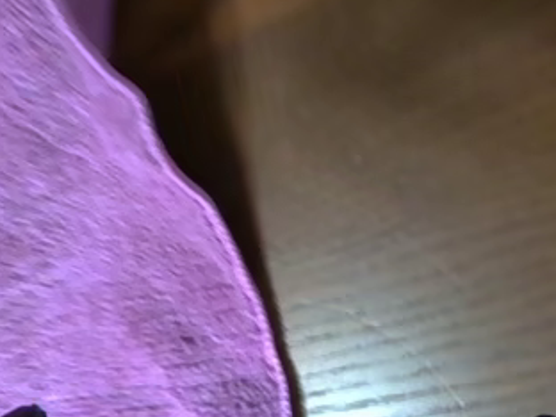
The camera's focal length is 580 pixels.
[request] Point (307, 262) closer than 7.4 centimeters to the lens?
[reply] No
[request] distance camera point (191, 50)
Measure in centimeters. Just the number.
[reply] 16.7
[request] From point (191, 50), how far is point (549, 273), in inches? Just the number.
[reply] 4.4
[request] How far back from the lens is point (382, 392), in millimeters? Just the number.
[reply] 159
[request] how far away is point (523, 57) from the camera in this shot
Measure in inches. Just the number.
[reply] 5.2
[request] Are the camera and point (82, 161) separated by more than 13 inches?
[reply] No
